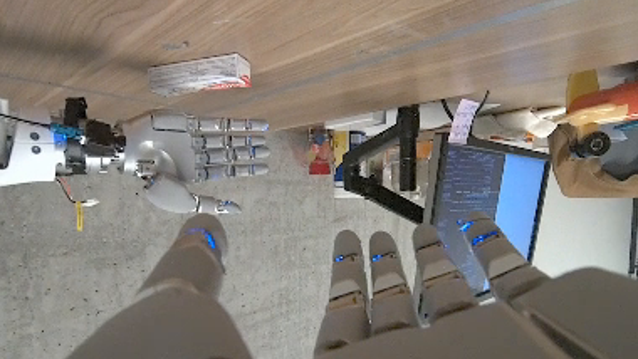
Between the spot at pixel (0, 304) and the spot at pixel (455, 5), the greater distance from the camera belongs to the spot at pixel (0, 304).
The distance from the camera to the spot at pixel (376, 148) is 918 mm.
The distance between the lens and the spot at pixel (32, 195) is 750 mm.
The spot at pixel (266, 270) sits 1203 mm from the camera.
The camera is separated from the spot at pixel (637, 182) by 1526 mm.
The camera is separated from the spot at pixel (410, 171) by 828 mm.
